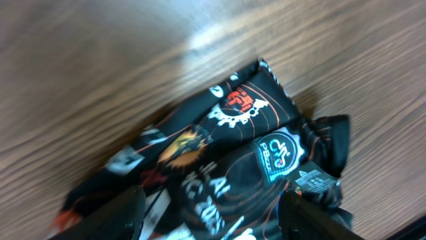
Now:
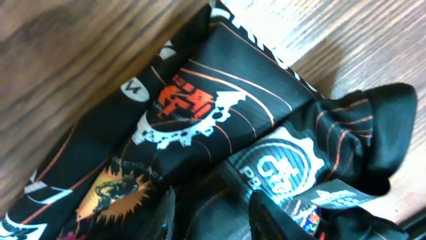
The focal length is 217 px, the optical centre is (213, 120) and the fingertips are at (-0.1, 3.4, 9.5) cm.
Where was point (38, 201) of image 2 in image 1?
[147, 141]
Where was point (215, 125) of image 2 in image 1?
[249, 118]
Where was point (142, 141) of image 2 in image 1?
[213, 117]
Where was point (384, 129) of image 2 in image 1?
[336, 137]
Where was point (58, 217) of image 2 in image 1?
[150, 155]
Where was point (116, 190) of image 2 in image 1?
[188, 144]
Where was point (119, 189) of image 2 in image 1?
[190, 144]
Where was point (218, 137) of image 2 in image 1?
[249, 125]
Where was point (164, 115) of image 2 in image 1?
[228, 104]
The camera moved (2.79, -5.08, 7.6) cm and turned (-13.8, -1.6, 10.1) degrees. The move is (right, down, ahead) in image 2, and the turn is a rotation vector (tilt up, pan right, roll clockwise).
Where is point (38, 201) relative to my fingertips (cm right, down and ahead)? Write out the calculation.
Match in image 1: (147, 141)
Lens distortion: small
With the camera's turn undone = (147, 141) rotated by (13.8, 1.6, -10.1) degrees = (154, 99)
Disparity in x = 154 − 38 = 116 px
Pixels from centre = 154 − 213 = -59 px
Depth = (focal length × move right − pixels from centre × move ahead) ÷ disparity = (217 × 2.79 − (-59) × 7.6) ÷ 116 = (605.43 − (-448.4)) ÷ 116 = 1053.83 ÷ 116 = 9.1 cm
Right of the camera = (x − centre x) × depth ÷ focal length = (38 − 213) × 9.1 ÷ 217 = -7.3 cm
Down from the camera = (y − centre y) × depth ÷ focal length = (201 − 120) × 9.1 ÷ 217 = 3.4 cm
From the fingertips = (right, down, depth) − fingertips = (-7.3, 3.4, 9.1) − (-0.1, 3.4, 9.5) = (-7.2, 0.0, -0.4) cm
Is that point where the fingertips would close? no
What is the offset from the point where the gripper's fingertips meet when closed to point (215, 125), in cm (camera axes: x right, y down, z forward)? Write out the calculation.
Match in image 1: (249, 118)
Lens distortion: small
With the camera's turn undone = (249, 118) rotated by (13.8, 1.6, -10.1) degrees = (251, 57)
Disparity in y = 57 − 125 = -68 px
Pixels from centre = 57 − 120 = -63 px
Depth = (focal length × move down − pixels from centre × move ahead) ÷ disparity = (217 × (-5.08) − (-63) × 7.6) ÷ (-68) = (-1102.36 − (-478.8)) ÷ (-68) = -623.56 ÷ (-68) = 9.2 cm
Right of the camera = (x − centre x) × depth ÷ focal length = (215 − 213) × 9.2 ÷ 217 = 0.1 cm
Down from the camera = (y − centre y) × depth ÷ focal length = (125 − 120) × 9.2 ÷ 217 = 0.2 cm
From the fingertips = (right, down, depth) − fingertips = (0.1, 0.2, 9.2) − (-0.1, 3.4, 9.5) = (0.2, -3.2, -0.3) cm
Is that point where the fingertips would close? no
